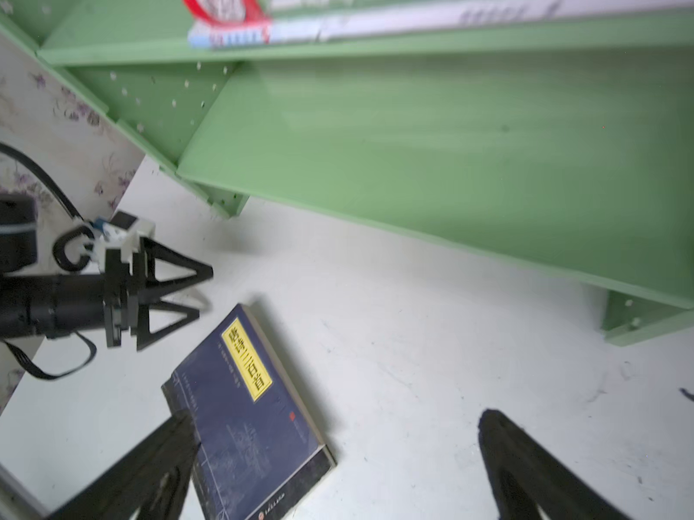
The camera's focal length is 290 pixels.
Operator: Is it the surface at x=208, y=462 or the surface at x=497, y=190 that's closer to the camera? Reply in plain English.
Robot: The closer one is the surface at x=497, y=190.
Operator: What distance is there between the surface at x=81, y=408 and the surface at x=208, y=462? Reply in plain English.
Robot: About 26.7 cm apart.
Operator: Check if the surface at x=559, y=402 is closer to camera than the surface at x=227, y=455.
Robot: Yes.
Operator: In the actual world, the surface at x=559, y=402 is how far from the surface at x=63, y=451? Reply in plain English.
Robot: Around 63.3 cm, point to point.
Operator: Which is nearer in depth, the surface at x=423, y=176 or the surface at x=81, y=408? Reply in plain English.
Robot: Looks like the surface at x=423, y=176.
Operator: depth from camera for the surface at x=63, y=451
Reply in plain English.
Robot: Looks like 40.3 cm.
